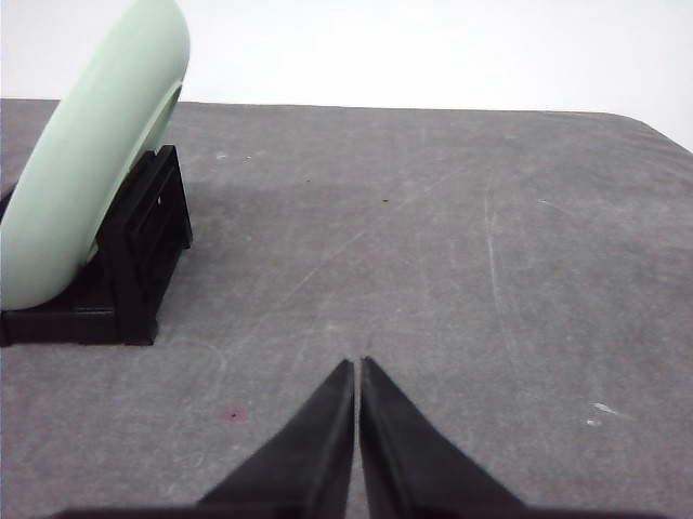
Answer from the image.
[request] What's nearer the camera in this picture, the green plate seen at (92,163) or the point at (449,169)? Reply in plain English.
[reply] The green plate seen at (92,163) is in front.
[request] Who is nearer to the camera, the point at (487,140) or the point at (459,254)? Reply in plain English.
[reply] The point at (459,254) is closer to the camera.
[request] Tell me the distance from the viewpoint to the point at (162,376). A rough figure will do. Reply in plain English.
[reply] The point at (162,376) sits about 0.27 metres away.
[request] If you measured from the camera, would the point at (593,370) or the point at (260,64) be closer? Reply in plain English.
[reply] Closer: the point at (593,370)
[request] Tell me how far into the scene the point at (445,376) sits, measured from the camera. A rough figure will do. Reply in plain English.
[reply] 0.28 metres from the camera.
